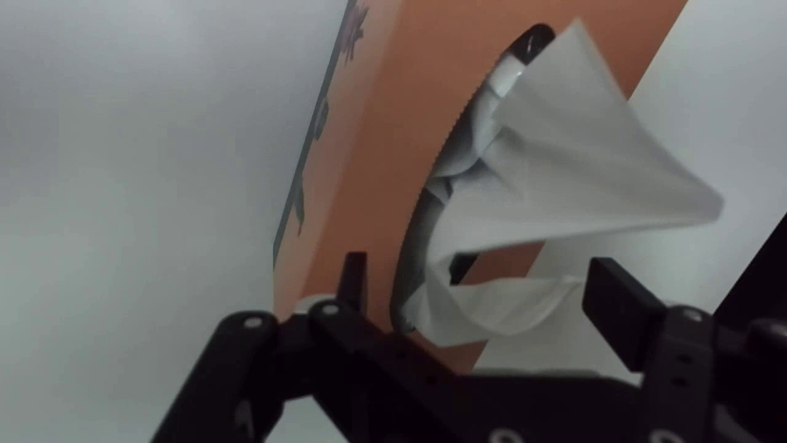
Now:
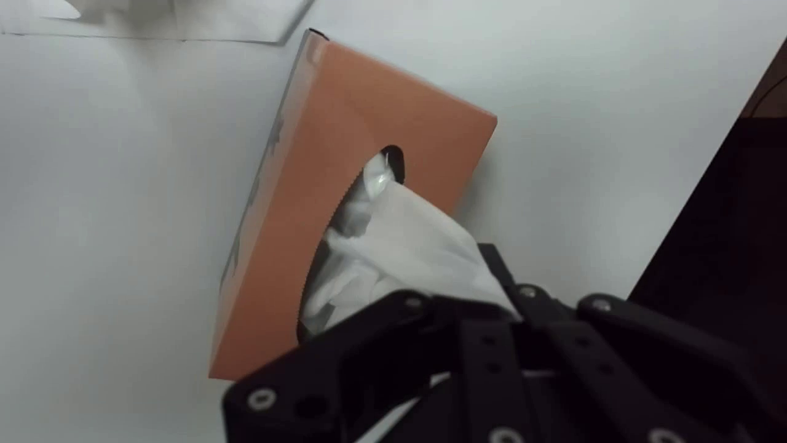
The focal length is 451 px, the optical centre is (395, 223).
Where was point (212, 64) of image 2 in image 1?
out of view
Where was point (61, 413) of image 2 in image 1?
[98, 400]
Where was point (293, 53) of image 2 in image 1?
out of view
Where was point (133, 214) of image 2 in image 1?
[166, 160]
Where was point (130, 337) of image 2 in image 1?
[171, 312]
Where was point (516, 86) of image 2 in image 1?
out of view
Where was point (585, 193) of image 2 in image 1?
[718, 127]
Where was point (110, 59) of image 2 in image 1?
out of view
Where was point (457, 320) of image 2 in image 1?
on the gripper
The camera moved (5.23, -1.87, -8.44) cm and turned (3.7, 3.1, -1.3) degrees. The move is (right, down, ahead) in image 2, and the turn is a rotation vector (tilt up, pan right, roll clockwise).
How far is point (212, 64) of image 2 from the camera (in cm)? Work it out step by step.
Match in image 1: out of view, so can't triangulate
Estimated depth ≈ 34.0 cm
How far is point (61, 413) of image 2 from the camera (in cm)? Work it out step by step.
Match in image 1: (98, 400)
Lens distortion: small
Without the rotation = (98, 400) rotated by (-3.7, -3.1, 1.3) degrees = (48, 435)
Shift in y = 435 - 413 = 22 px
Pixels from centre = 435 - 223 = 212 px
Depth = (focal length * move down - pixels from centre * move ahead) / shift = (451 * (-1.87) - 212 * (-8.44)) / 22 = (-843.37 - (-1789.28)) / 22 = 945.91 / 22 = 43.0 cm
